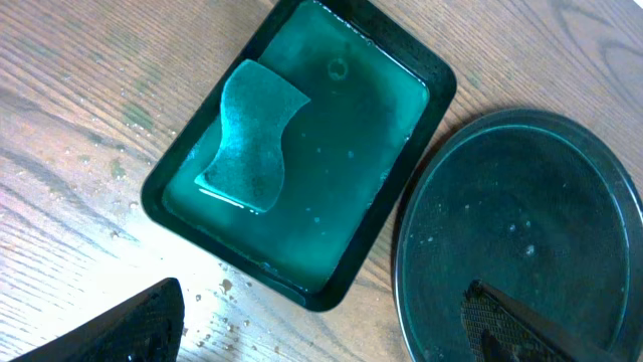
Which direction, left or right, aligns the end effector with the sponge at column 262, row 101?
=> left
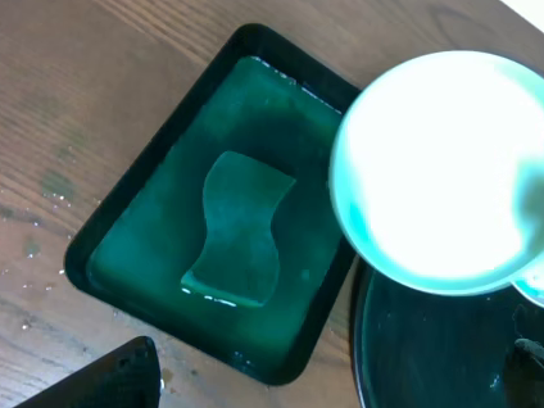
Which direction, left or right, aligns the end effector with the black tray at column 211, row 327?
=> left
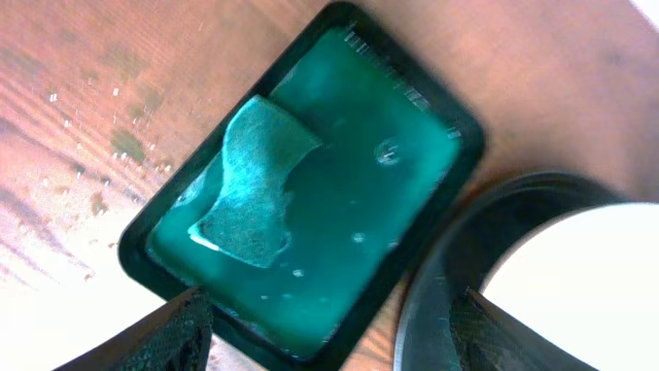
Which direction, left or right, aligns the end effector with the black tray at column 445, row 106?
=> right
